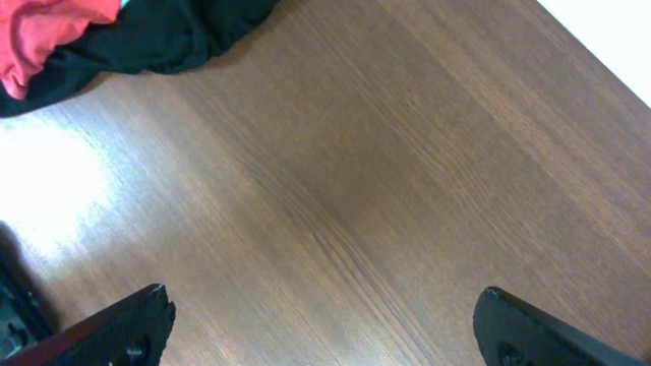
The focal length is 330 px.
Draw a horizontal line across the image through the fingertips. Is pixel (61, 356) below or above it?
Below.

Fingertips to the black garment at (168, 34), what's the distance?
44.0 centimetres.

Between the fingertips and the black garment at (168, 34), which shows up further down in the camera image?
The fingertips.

